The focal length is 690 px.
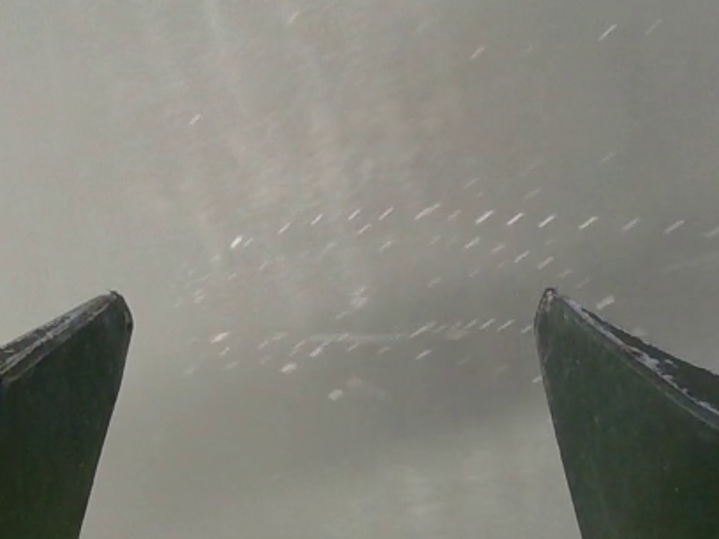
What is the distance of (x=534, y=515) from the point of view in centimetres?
27.6

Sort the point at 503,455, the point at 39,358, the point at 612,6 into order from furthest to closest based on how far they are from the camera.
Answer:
the point at 503,455
the point at 612,6
the point at 39,358

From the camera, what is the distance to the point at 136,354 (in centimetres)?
30.4

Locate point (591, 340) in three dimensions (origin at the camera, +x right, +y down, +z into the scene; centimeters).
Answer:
(4.0, 1.2, 12.1)

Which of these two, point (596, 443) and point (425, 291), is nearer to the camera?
point (596, 443)

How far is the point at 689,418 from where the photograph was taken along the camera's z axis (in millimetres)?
88

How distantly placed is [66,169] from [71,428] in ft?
0.697

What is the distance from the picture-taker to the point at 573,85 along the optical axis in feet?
0.846

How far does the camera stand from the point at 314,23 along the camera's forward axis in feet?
0.901

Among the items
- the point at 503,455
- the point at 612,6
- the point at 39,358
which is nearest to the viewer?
the point at 39,358

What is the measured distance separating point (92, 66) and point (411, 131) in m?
0.144

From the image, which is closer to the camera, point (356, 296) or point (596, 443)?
point (596, 443)

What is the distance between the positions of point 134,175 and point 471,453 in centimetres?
18.2

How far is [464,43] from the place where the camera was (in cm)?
26.4

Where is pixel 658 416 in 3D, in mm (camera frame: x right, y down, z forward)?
(41, 20, 96)

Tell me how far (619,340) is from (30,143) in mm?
278

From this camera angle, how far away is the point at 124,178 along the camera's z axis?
297mm

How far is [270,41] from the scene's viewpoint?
279 millimetres

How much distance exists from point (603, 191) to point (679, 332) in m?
0.059

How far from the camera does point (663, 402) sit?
9.4 centimetres

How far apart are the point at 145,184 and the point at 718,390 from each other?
0.250 m

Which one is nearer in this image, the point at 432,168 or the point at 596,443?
the point at 596,443

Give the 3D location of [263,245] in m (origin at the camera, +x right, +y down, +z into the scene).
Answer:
(-0.040, -0.010, 0.288)
